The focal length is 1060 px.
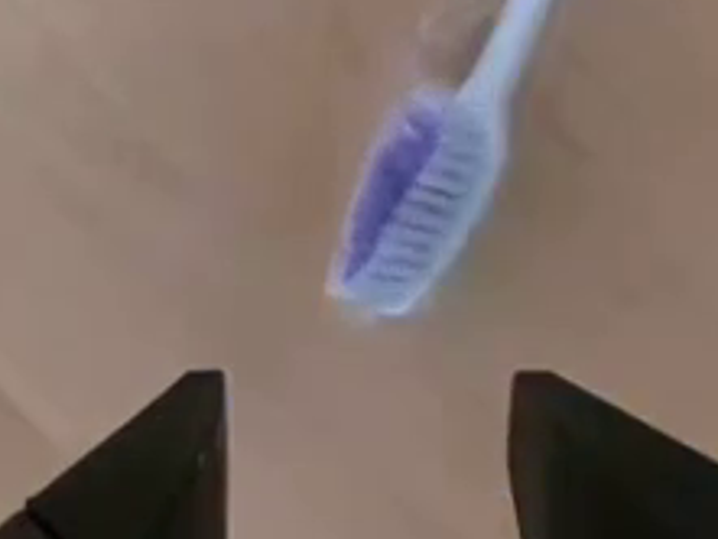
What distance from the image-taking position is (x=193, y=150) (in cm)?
15.3

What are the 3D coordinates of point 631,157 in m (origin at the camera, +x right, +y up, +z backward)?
(0.038, 0.016, -0.152)

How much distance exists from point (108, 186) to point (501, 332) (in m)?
0.06

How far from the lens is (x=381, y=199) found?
15.1cm

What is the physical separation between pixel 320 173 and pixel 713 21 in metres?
0.06

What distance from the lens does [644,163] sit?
15.3 centimetres

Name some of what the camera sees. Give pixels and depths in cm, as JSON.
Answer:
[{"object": "purple toothbrush", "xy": [501, 27], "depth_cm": 14.5}]

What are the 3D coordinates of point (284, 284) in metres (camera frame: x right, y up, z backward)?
(-0.012, -0.002, -0.159)

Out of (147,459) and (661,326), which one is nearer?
(147,459)

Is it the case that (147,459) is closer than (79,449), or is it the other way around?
(147,459)

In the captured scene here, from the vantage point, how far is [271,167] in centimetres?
15.3

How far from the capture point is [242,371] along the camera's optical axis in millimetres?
164

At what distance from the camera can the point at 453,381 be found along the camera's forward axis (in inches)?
6.45

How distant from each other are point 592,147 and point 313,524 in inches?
2.92

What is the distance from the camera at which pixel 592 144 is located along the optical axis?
0.15 m

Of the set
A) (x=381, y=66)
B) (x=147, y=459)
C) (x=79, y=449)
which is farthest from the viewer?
(x=79, y=449)

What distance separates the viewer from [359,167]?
153mm
